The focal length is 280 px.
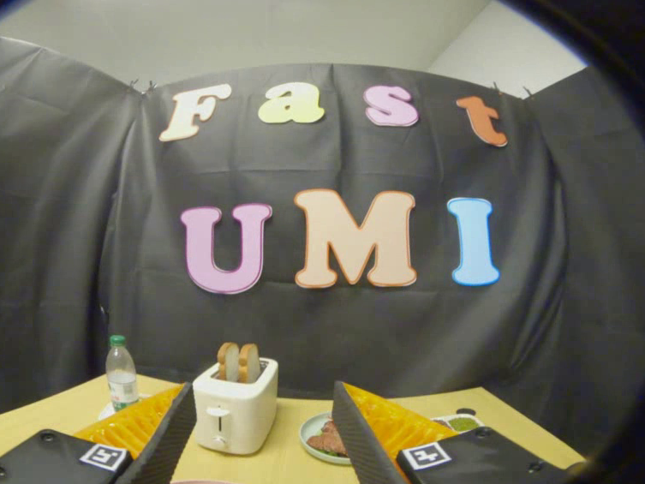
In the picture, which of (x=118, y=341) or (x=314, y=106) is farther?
(x=314, y=106)

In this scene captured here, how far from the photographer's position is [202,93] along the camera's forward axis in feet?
3.118

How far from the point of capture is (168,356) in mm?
746

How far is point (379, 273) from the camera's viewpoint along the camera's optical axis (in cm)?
78.3

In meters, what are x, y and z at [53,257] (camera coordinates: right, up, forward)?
(-0.935, -0.022, 0.647)

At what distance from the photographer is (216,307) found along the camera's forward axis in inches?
30.59

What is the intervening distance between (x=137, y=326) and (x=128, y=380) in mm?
461

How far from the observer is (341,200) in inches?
32.54

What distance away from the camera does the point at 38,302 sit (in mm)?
565

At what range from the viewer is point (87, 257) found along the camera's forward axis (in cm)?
75.9

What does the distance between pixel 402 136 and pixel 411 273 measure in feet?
1.705

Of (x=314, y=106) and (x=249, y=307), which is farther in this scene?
(x=314, y=106)

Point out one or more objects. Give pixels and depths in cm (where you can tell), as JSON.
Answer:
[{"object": "white toaster", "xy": [235, 415], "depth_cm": 35.5}, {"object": "water bottle", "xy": [121, 375]}]

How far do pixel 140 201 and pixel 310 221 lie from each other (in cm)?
62.8

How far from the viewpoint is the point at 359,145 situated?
86.6cm

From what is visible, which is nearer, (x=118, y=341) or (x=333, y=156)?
(x=118, y=341)

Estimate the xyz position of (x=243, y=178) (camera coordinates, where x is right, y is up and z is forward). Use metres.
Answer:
(-0.243, 0.239, 0.857)

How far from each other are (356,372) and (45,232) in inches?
47.00
